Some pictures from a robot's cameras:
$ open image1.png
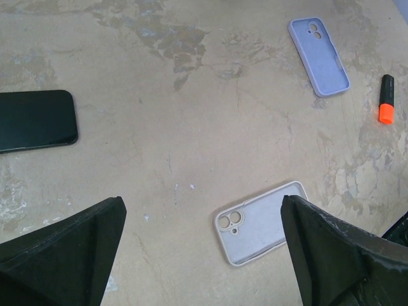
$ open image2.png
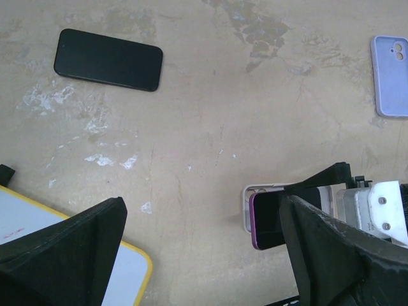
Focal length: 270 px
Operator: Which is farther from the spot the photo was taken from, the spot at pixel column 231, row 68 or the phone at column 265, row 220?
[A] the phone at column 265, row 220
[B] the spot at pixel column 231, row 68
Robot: B
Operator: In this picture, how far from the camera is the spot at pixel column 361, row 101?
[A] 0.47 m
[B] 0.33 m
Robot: A
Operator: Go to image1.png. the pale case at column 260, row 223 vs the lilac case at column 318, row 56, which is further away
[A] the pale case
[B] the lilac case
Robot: B
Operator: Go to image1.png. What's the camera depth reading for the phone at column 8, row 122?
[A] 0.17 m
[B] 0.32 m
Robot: B
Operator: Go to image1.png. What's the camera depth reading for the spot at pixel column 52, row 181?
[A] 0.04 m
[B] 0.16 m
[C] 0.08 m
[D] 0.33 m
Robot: D
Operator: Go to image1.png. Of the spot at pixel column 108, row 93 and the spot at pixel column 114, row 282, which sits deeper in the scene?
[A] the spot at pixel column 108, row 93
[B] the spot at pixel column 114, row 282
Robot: A
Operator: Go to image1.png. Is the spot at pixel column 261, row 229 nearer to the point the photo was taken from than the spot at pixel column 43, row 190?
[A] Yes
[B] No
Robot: B
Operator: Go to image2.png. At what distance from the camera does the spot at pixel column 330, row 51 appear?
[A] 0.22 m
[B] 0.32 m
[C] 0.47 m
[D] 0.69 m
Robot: C
